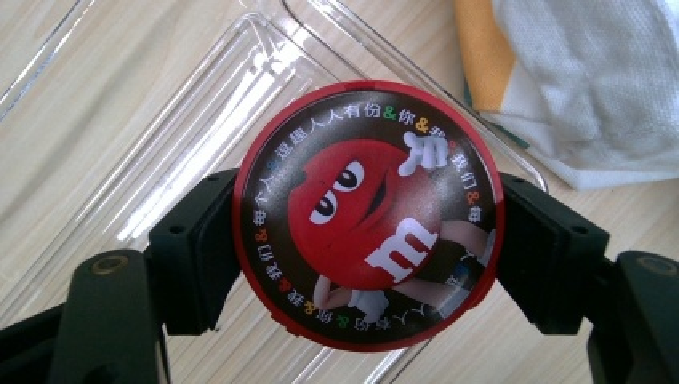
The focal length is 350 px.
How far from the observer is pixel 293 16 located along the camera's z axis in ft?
0.611

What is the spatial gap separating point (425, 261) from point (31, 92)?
233mm

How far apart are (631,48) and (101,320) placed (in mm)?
138

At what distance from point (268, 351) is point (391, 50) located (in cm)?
17.4

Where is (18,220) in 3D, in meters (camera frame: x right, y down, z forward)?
(-0.180, 0.016, 0.193)

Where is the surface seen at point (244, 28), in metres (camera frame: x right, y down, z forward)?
(-0.052, -0.089, 0.187)

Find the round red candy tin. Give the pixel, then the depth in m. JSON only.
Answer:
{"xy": [367, 215], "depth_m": 0.081}

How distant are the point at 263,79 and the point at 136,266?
143 millimetres

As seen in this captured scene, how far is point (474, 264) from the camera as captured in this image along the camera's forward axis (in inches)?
3.22

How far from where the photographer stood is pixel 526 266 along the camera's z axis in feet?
0.262

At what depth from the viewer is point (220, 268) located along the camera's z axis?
3.12 inches

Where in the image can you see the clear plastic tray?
(265, 55)

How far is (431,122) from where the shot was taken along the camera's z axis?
0.257 feet

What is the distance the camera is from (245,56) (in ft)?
0.616

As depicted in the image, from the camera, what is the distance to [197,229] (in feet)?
0.235

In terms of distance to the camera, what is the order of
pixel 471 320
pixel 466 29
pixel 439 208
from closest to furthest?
pixel 439 208
pixel 466 29
pixel 471 320

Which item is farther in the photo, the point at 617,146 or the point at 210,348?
the point at 210,348

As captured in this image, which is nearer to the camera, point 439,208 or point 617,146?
point 439,208

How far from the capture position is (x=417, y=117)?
78mm
